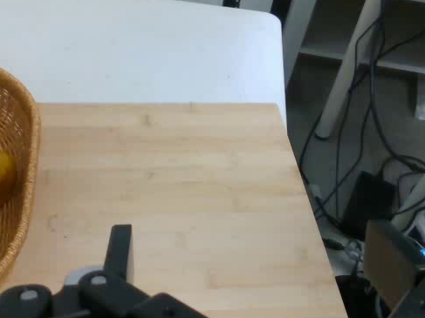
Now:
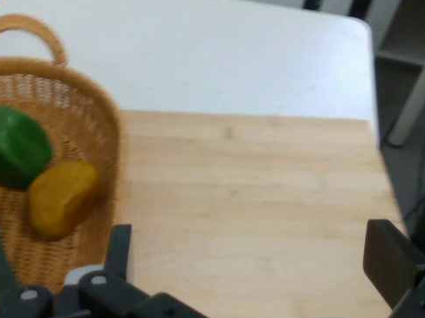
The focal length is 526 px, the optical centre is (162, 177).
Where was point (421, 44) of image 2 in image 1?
[341, 40]
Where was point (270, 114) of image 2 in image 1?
[187, 102]
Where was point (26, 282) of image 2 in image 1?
out of view
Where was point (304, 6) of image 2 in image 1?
[224, 4]
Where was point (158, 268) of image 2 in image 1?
[76, 250]
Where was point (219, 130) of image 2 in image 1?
[137, 118]
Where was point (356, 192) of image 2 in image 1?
[266, 169]
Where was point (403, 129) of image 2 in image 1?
[330, 121]
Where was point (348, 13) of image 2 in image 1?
[271, 12]
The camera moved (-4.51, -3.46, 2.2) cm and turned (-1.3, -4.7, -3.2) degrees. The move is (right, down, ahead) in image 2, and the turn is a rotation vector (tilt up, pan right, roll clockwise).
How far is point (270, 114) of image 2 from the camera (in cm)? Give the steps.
Match in image 1: (187, 102)
Lens distortion: small
Corrected for the turn = (187, 102) rotated by (1.3, 4.7, 3.2) degrees = (235, 92)
Disparity in x = 235 - 270 = -35 px
Pixels from centre = 235 - 162 = 73 px
Depth = (focal length * move right - pixels from centre * move ahead) / disparity = (526 * (-4.51) - 73 * 2.2) / (-35) = (-2372.26 - 160.6) / (-35) = -2532.86 / (-35) = 72.4 cm
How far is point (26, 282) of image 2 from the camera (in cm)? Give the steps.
Match in image 1: out of view, so can't triangulate
Depth by eye: about 52.4 cm
